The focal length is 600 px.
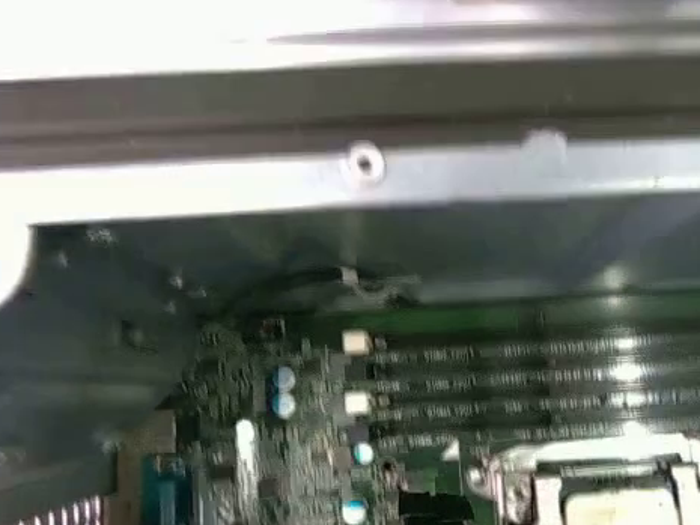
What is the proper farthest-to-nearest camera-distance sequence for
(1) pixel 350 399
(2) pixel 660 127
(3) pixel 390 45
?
(3) pixel 390 45
(1) pixel 350 399
(2) pixel 660 127

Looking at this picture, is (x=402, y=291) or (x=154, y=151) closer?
(x=154, y=151)

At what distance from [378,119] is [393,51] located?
0.638 ft

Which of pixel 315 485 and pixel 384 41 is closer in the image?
pixel 315 485

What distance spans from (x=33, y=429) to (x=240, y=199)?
7.3 cm

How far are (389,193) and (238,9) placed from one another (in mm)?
219

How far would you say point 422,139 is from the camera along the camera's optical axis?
0.08 meters

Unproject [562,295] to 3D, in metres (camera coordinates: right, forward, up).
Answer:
(0.080, 0.219, -0.012)

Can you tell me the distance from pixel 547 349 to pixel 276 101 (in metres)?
0.17

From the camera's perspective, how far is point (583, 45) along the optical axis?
0.843ft

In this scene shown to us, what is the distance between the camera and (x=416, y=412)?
0.703 feet

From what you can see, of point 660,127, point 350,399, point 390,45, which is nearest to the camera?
point 660,127

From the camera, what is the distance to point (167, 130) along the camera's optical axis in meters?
0.08

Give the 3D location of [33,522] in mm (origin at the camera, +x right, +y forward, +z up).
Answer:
(-76, 146, -63)

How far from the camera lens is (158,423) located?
195 millimetres

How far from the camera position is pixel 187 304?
6.92 inches

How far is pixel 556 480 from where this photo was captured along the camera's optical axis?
0.20 meters

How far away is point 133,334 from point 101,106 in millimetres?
73

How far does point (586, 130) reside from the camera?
7.6cm

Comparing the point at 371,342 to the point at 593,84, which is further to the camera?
the point at 371,342

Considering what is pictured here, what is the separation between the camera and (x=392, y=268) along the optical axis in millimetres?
181

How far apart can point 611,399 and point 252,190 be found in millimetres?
183

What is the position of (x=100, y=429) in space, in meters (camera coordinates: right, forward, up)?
(-0.059, 0.144, -0.040)
